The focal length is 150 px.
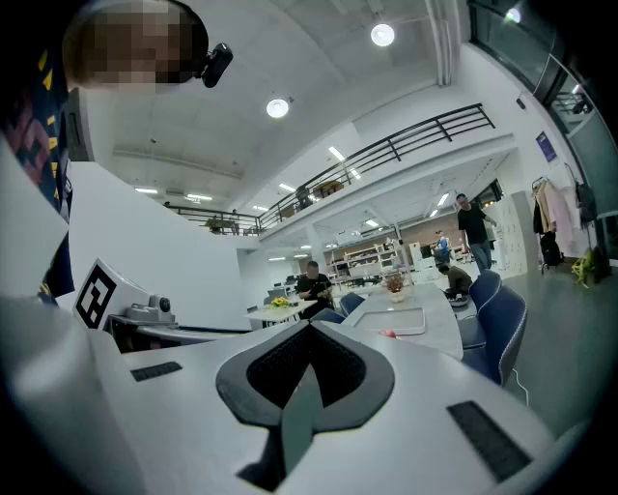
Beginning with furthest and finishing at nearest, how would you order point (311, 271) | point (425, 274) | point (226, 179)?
point (226, 179), point (425, 274), point (311, 271)

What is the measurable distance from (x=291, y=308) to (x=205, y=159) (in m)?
5.680

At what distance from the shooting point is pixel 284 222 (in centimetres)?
426.9

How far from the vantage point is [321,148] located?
14.554ft

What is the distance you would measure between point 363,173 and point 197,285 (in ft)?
13.455

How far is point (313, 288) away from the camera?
2.007 metres

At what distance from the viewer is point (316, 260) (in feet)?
12.172

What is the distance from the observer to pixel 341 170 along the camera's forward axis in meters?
3.344

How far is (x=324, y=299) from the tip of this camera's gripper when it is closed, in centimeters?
205.5

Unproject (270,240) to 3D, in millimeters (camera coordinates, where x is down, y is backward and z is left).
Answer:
(-319, -4830, 1326)

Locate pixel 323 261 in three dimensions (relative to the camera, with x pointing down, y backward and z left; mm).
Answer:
(301, -3674, -329)

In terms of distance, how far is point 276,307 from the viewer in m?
1.470

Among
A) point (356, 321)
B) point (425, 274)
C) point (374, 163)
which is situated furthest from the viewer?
point (425, 274)

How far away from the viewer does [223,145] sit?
3733 mm

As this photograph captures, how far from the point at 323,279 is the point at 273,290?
75.0cm

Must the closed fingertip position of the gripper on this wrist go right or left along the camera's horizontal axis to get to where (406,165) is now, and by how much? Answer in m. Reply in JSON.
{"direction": "right", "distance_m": 1.877}

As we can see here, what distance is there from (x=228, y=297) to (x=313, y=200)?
10.871ft

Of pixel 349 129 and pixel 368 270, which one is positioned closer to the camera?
pixel 368 270

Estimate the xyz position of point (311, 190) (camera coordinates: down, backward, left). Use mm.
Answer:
(-1738, -4135, -41)

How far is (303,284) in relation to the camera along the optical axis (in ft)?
6.845

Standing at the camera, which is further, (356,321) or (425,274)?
(425,274)

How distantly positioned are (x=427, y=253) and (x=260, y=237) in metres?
6.099

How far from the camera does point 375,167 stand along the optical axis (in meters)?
2.906

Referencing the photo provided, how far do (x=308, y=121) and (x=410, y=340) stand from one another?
4.940m

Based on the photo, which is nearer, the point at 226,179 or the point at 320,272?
the point at 320,272

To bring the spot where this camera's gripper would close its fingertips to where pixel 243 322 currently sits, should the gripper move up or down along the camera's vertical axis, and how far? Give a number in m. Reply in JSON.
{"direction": "down", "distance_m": 1.445}

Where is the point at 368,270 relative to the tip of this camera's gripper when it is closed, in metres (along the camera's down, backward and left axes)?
(0.400, -2.966, -1.293)
